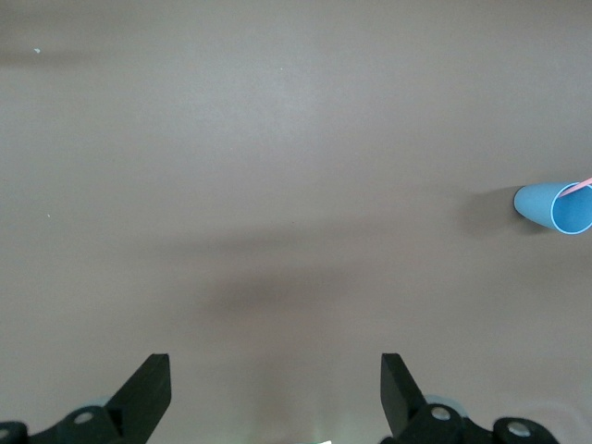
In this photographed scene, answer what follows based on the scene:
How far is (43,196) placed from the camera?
22.39 inches

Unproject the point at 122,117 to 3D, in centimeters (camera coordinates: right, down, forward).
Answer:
(-27.2, -16.8, 55.0)

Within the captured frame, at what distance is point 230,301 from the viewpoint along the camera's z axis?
24.89 inches

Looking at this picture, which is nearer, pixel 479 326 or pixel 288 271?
pixel 288 271

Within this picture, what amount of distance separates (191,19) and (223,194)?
264 mm

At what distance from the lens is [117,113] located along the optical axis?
548 millimetres

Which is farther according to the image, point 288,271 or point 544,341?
point 544,341

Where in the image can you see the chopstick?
(581,185)

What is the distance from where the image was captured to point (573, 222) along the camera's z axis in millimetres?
582

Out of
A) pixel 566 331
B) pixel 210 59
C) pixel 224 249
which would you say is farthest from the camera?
pixel 566 331

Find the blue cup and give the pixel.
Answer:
(556, 206)

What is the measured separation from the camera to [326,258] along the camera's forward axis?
62.7cm

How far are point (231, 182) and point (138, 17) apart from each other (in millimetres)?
275

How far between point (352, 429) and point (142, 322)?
460 mm

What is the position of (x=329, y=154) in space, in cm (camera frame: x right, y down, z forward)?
(5.0, -11.7, 58.6)

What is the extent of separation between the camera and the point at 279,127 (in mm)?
570

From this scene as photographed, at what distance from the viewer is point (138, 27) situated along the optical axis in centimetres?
52.3

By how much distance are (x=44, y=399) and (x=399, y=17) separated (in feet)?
2.94

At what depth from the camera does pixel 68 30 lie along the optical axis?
51.8 centimetres
